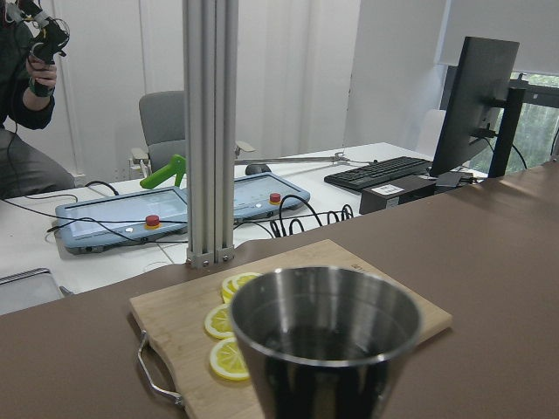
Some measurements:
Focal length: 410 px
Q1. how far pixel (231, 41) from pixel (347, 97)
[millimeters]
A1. The Euclidean distance from pixel (231, 41) to pixel (347, 97) measures 1961 millimeters.

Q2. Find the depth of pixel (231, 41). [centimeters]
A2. The camera is separated from pixel (231, 41) by 50.9 centimeters.

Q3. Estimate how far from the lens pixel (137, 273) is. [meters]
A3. In camera coordinates, pixel (137, 273) has a depth of 0.771 meters.

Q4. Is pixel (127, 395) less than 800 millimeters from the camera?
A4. Yes

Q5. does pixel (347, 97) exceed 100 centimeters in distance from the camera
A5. Yes

